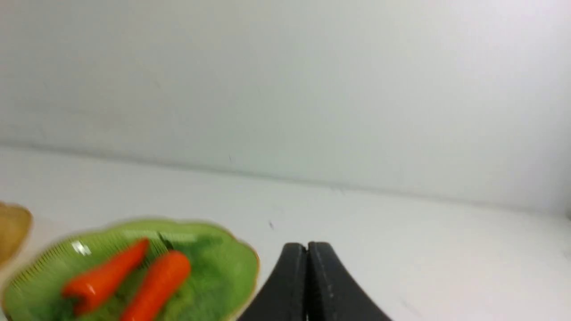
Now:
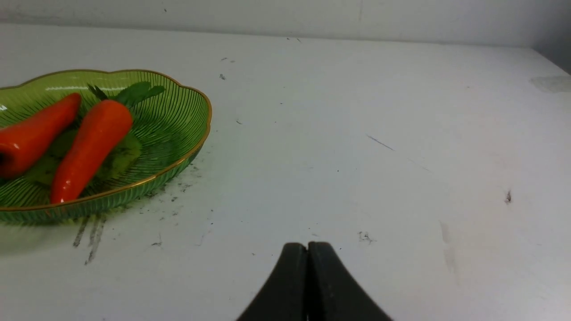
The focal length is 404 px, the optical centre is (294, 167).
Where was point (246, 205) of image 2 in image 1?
hidden
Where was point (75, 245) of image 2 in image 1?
out of view
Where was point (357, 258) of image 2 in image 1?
out of view
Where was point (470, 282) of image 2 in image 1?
out of view
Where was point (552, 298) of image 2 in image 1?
out of view
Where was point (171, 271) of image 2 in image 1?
out of view
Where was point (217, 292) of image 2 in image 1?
out of view
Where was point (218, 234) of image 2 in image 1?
out of view
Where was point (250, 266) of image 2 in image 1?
out of view
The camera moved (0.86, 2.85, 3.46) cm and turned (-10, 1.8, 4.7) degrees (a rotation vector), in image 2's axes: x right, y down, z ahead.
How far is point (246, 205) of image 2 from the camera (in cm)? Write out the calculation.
In image 1: hidden, so can't triangulate
Depth by eye ≈ 35.4 cm
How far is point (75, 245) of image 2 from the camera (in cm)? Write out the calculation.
In image 1: out of view, so can't triangulate
Depth by eye ≈ 30.8 cm
